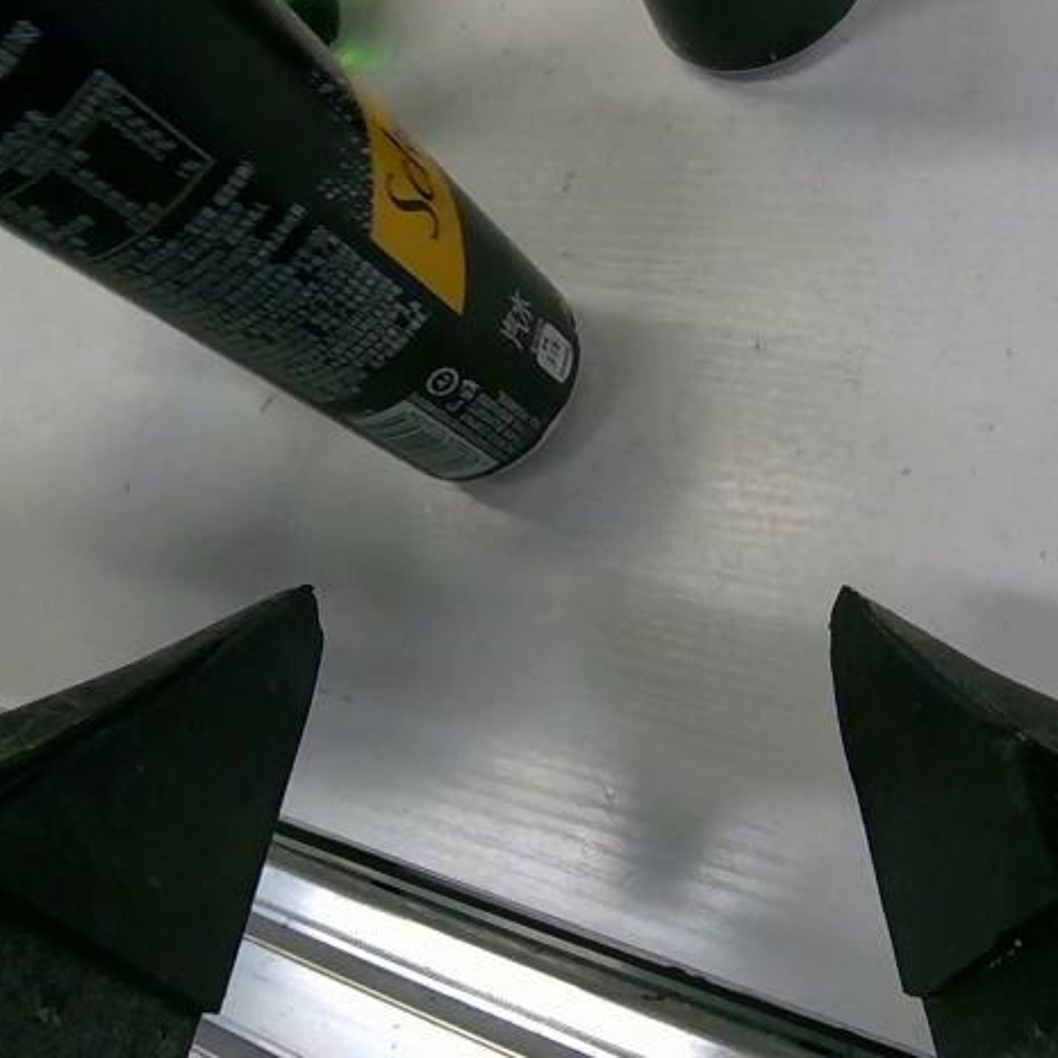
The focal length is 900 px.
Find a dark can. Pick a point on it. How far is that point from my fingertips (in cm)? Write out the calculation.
Where the fingertips would meet: at (571, 618), depth ≈ 14.9 cm
Dark can: at (146, 119), depth ≈ 11.8 cm
Forward = object depth − fingertip depth = 11.8 − 14.9 = -3.1 cm
Right of the fingertips ≈ -5.5 cm
Down from the fingertips ≈ -7.0 cm
Distance = √(forward² + right² + down²) = √((-3.1)² + (-5.5)² + (-7.0)²) = 9.4 cm
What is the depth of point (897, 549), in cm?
18.7
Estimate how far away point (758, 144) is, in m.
0.22
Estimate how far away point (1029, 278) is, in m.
0.19
